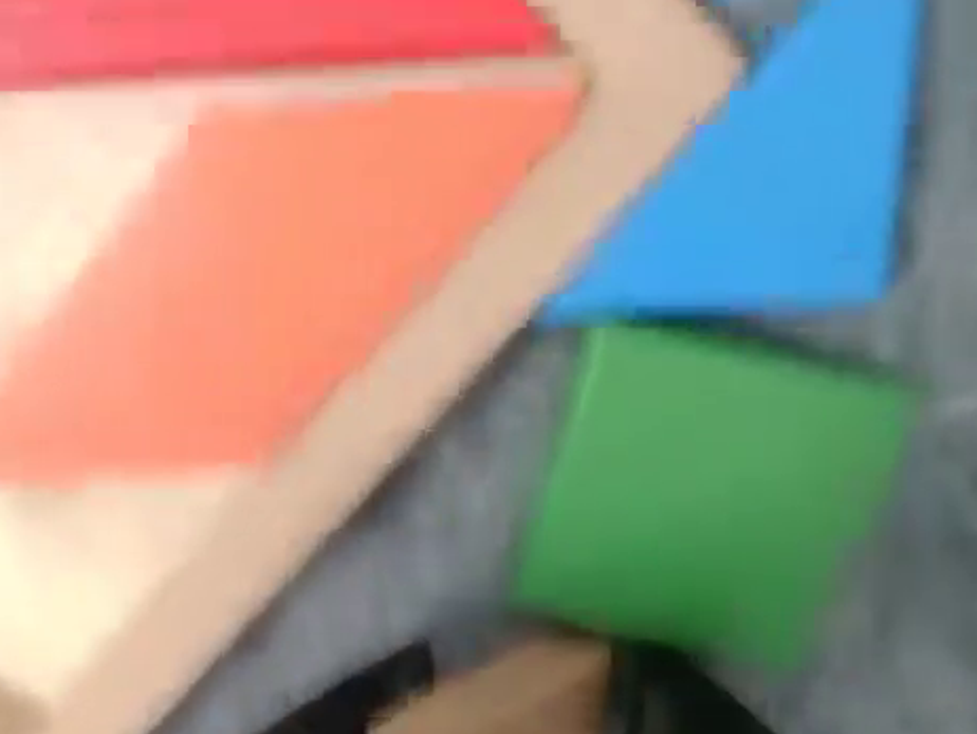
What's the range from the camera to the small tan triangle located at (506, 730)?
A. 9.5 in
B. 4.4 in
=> B. 4.4 in
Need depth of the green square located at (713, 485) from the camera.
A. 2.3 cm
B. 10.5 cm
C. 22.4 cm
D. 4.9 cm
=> B. 10.5 cm
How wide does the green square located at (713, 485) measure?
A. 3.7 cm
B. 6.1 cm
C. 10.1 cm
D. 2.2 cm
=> A. 3.7 cm
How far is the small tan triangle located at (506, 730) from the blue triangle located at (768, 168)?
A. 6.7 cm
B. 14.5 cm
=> A. 6.7 cm
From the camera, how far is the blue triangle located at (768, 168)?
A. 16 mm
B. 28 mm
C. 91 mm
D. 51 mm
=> C. 91 mm
